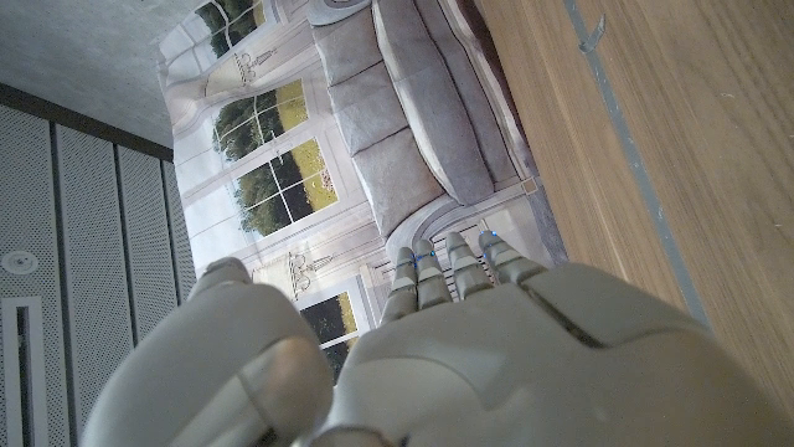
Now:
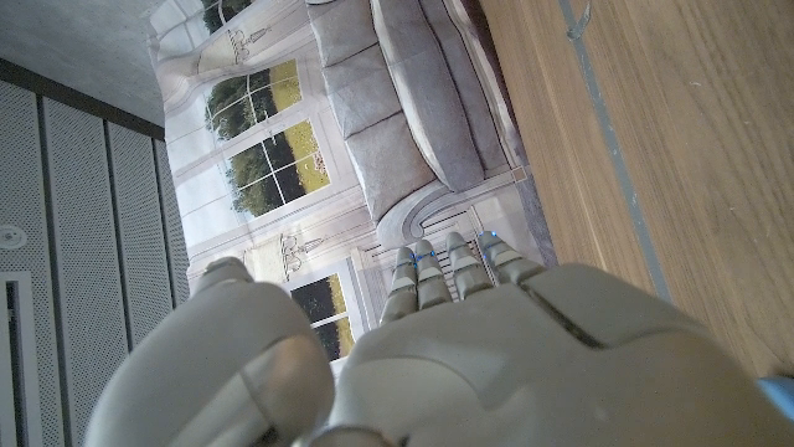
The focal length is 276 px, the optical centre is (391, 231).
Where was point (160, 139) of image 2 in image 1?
[169, 161]
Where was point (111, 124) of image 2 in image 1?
[121, 148]
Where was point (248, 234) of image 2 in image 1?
[256, 253]
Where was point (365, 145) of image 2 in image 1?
[372, 162]
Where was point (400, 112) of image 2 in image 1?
[406, 127]
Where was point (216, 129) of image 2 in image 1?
[224, 150]
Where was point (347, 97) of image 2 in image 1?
[354, 115]
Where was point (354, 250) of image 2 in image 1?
[363, 267]
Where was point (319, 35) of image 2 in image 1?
[324, 55]
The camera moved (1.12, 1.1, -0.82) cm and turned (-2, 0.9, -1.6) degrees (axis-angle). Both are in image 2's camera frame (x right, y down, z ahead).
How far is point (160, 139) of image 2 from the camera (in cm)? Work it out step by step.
Same point in image 1: (169, 161)
Lens distortion: small
Without the rotation = (169, 161) rotated by (2, -0.9, 1.6) degrees = (162, 143)
Disparity in y = 143 - 139 = 4 px, too small to triangulate
Depth: about 148.6 cm
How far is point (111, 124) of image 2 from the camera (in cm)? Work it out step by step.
Same point in image 1: (121, 148)
Lens distortion: small, but non-square pixels can throw off triangulation
Depth: about 127.5 cm
